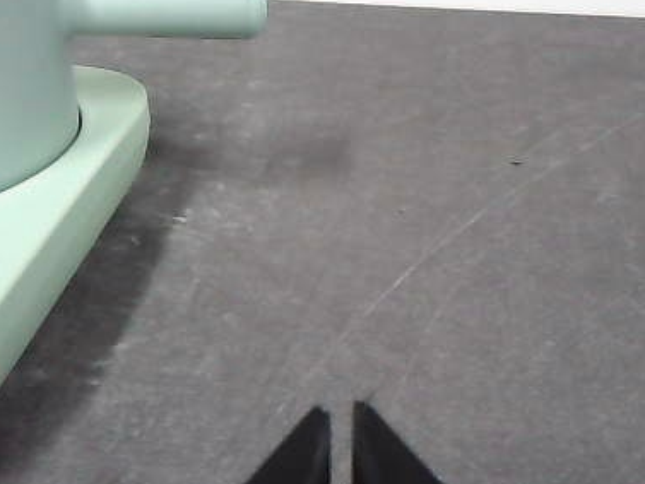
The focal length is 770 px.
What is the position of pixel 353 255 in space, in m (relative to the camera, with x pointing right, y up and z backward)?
(0.015, -0.007, -0.365)

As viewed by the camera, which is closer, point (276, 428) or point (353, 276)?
point (276, 428)

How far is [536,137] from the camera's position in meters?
0.476

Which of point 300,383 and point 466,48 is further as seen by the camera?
point 466,48

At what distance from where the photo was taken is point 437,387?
293 millimetres

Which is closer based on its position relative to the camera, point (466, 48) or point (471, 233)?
point (471, 233)

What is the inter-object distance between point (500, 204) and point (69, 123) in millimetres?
218

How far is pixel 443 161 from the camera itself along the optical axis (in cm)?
44.6

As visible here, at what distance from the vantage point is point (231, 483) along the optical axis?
25.4cm

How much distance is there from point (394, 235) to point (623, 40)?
0.368m

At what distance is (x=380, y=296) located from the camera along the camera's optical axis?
338 millimetres

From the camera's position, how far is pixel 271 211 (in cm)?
39.6

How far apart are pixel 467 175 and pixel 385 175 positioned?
4.7cm

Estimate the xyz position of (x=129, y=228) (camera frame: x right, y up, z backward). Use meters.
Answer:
(-0.095, 0.007, -0.380)

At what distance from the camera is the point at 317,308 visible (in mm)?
331

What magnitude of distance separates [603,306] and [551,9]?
42.7cm

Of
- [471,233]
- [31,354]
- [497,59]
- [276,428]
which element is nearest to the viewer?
[276,428]

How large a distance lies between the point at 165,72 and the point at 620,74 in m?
0.332

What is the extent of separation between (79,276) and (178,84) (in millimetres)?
223

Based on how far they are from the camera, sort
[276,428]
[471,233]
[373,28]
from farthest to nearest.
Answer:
[373,28] > [471,233] > [276,428]

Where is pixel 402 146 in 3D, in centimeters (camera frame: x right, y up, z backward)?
(4.8, 5.8, -46.2)

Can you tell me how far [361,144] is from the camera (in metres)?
0.463

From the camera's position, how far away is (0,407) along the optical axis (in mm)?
279
